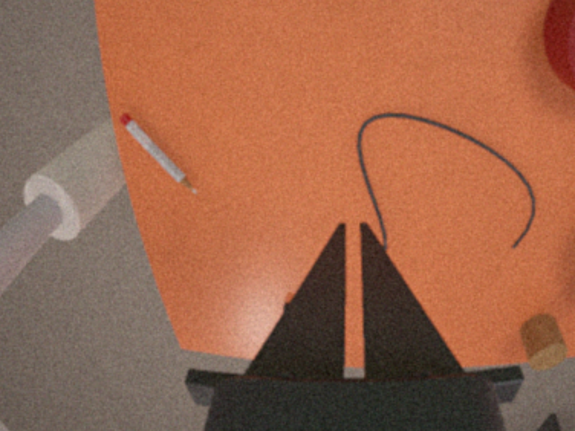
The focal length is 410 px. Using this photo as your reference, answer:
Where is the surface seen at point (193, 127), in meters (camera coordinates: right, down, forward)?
(-0.088, -0.079, 0.364)

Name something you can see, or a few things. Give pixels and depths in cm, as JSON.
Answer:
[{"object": "cylinder", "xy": [543, 341], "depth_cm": 39.3}, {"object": "pencil", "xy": [155, 150], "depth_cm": 37.4}]

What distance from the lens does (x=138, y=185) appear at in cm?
41.3

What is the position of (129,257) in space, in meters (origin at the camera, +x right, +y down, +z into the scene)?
(-0.648, 0.183, 1.590)

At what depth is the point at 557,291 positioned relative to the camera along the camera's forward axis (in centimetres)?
40.1

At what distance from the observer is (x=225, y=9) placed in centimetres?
29.8

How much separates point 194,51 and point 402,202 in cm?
23.2

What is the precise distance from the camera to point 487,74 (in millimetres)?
288

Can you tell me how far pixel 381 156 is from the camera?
347 millimetres

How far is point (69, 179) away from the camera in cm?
43.0

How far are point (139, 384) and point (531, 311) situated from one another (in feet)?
7.626

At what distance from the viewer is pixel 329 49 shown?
30.3 cm

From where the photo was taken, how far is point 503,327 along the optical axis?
1.459ft
